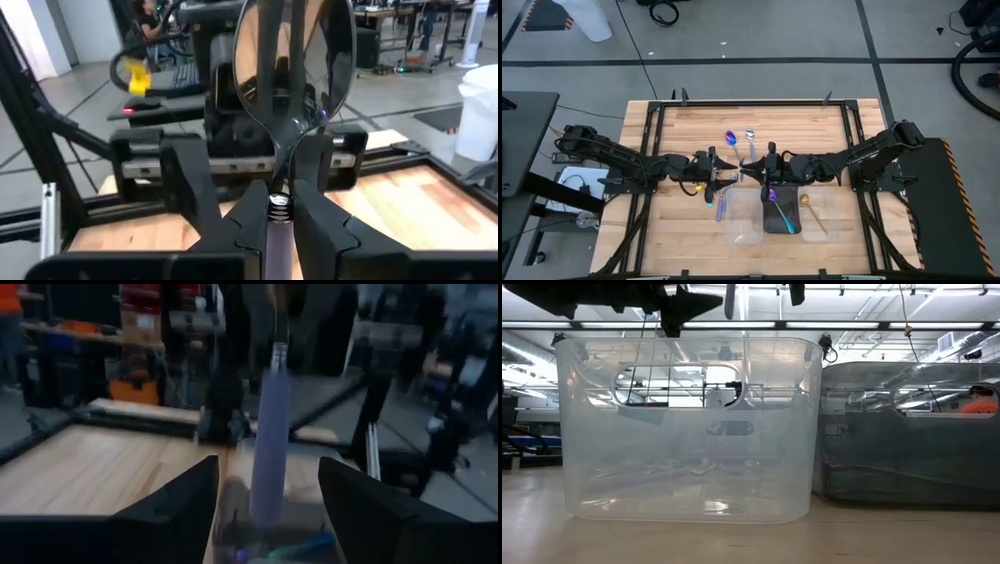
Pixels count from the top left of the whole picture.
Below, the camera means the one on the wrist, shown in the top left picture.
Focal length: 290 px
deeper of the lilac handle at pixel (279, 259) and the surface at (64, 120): The surface at (64, 120)
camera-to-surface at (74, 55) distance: 229.9 inches
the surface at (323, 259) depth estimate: 2.8 inches
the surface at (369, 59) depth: 184.7 inches
